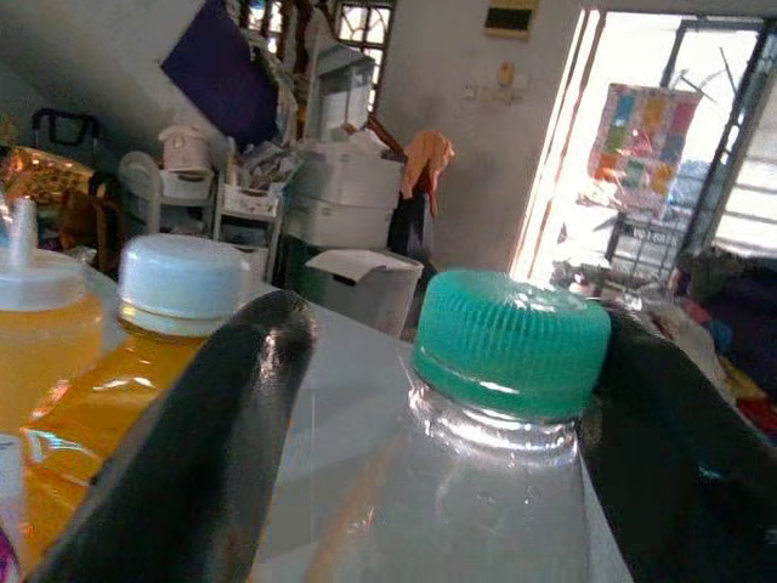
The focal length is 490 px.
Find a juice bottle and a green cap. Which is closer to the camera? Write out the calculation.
Juice bottle: pixel (182, 284), depth ≈ 11.6 cm
Green cap: pixel (505, 345), depth ≈ 7.5 cm
Comparison: 7.5 < 11.6
Closer to the camera: green cap
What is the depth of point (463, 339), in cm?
7.8
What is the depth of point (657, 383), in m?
0.067
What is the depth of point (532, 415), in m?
0.078
